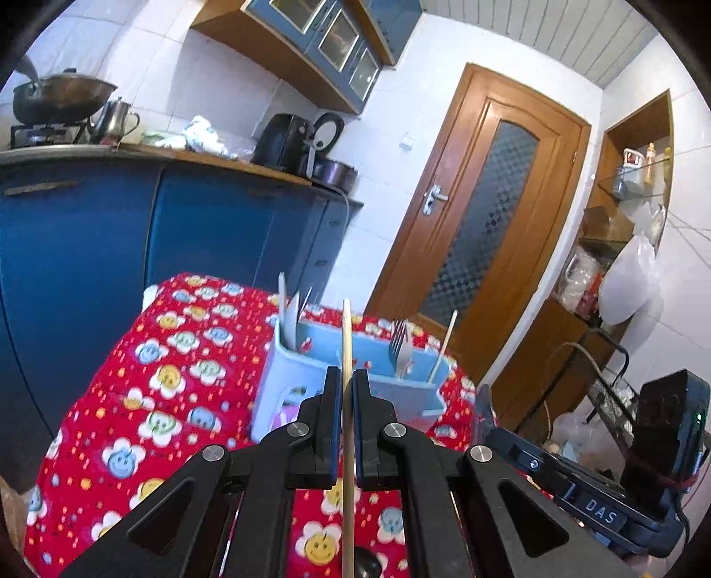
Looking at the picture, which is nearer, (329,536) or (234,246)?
(329,536)

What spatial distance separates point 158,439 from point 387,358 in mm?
237

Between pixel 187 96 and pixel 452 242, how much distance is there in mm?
1474

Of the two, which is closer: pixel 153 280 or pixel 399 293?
pixel 153 280

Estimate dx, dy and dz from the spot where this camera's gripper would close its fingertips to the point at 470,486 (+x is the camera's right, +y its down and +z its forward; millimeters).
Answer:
(32, 13, -74)

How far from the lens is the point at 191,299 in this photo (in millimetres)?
384

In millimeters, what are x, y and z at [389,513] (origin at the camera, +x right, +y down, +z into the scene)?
(37, 192, 198)

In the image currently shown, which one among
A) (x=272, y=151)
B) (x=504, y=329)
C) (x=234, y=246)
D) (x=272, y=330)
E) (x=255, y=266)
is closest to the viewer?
(x=272, y=330)

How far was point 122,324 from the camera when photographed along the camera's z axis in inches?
19.44

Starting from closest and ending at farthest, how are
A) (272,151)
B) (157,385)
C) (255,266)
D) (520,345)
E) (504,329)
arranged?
(157,385) → (255,266) → (272,151) → (520,345) → (504,329)

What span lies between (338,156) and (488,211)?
0.943 metres

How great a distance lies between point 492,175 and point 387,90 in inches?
32.06

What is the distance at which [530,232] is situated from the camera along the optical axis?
1245 millimetres

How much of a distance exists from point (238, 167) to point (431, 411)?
0.666 metres

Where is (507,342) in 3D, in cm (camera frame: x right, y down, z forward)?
(93.6, 22.2, 143.0)

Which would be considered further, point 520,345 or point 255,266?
point 520,345

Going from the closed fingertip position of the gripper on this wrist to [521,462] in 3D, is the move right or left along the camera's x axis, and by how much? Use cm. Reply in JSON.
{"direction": "right", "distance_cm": 10.6}

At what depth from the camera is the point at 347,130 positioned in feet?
4.745

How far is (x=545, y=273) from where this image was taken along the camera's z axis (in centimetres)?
125.8

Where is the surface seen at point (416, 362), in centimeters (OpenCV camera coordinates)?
(7.5, 6.5, 29.9)

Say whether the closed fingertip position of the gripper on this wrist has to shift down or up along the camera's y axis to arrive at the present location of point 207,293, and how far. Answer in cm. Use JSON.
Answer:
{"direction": "up", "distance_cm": 5.4}

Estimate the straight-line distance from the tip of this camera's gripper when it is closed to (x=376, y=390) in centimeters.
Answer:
9.5

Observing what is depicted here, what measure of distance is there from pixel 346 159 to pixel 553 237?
4.271ft

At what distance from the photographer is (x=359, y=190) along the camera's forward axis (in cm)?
153.1

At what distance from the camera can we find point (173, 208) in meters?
0.505

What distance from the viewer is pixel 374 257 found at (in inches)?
63.15

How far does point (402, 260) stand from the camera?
5.002 ft
